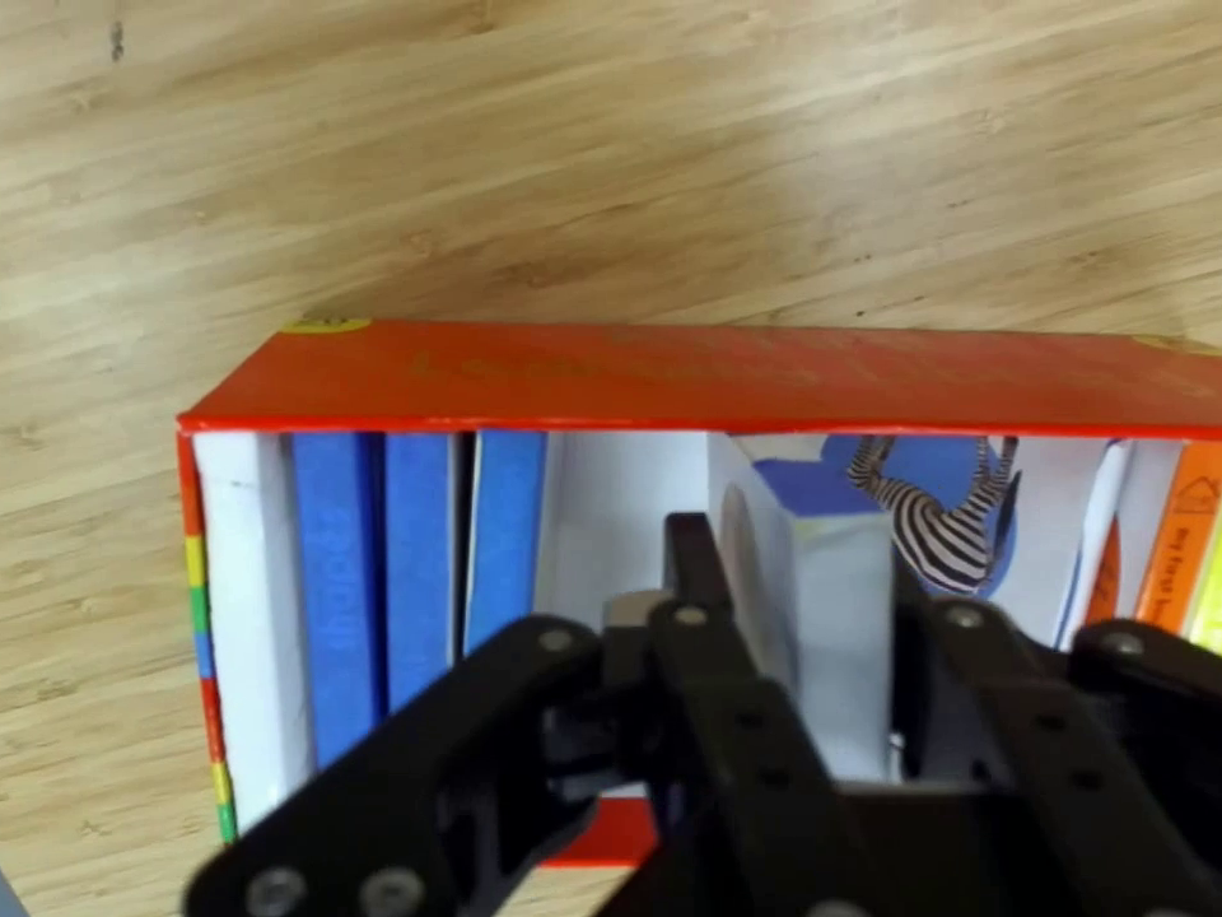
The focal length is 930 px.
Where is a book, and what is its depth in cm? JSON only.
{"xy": [247, 494], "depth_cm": 17.7}
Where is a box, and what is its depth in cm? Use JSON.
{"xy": [349, 373], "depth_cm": 19.6}
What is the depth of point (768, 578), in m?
0.146
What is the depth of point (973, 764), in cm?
10.7
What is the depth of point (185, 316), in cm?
25.7
